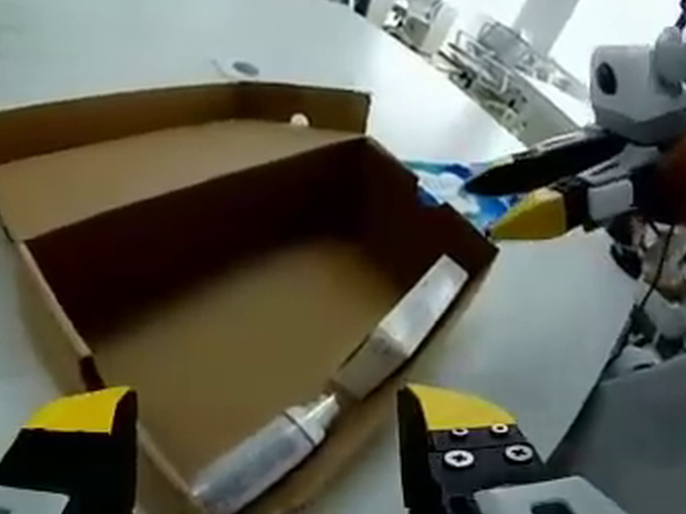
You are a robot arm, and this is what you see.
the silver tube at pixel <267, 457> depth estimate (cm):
20.2
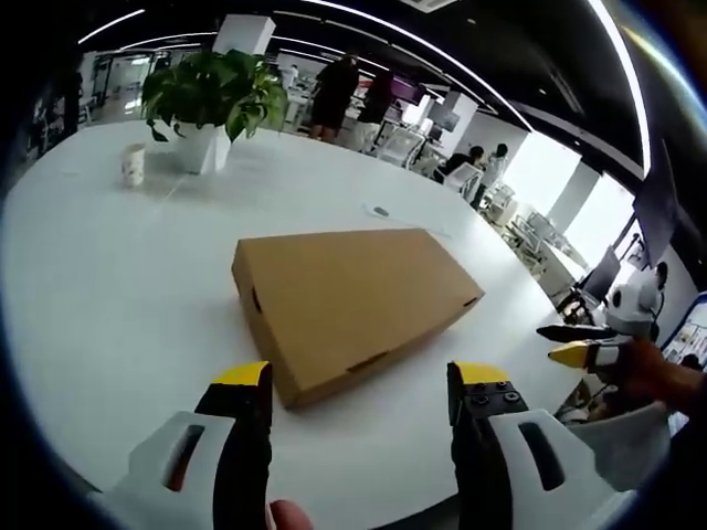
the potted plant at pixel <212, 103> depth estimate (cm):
29.8
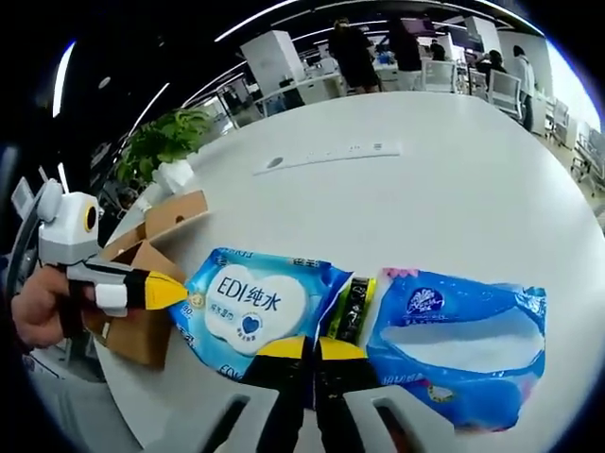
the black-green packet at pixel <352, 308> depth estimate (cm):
15.6
